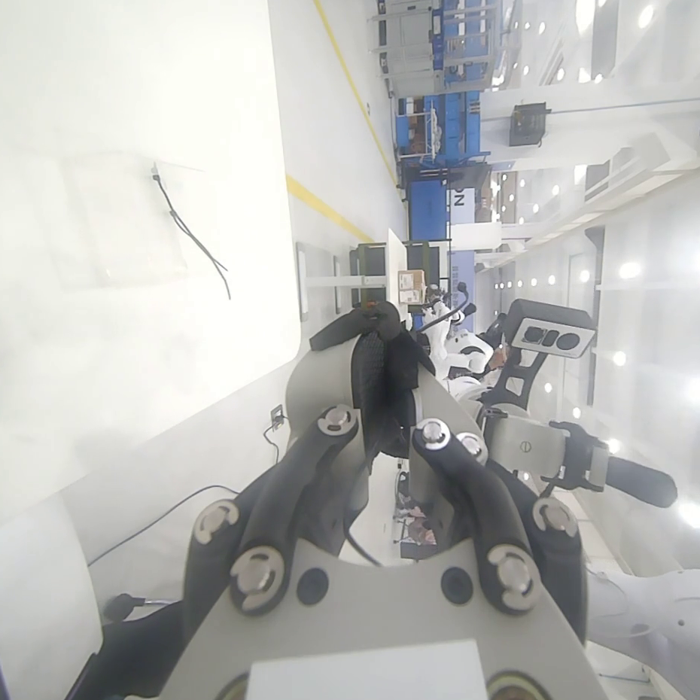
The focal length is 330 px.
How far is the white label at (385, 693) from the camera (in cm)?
4.6
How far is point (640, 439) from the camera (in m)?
4.78
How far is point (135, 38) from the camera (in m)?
0.28
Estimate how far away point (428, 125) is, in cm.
505.9
